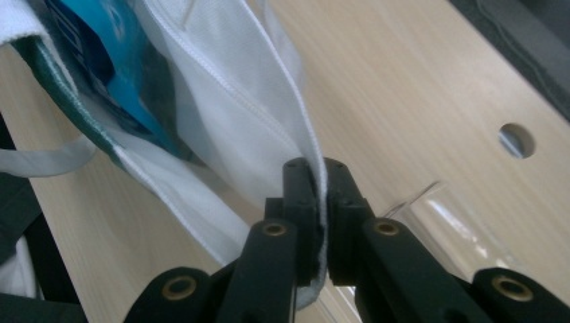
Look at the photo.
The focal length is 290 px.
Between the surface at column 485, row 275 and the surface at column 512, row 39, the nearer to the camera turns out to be the surface at column 485, row 275.
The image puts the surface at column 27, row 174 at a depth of 304 mm.
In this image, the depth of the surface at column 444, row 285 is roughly 52 mm.
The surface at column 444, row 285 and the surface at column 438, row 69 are 419 mm apart.
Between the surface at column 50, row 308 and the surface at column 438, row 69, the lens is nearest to the surface at column 50, row 308.
